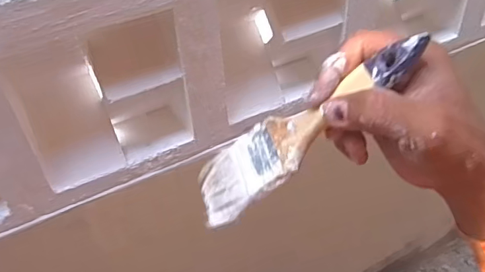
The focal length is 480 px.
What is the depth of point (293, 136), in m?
0.314
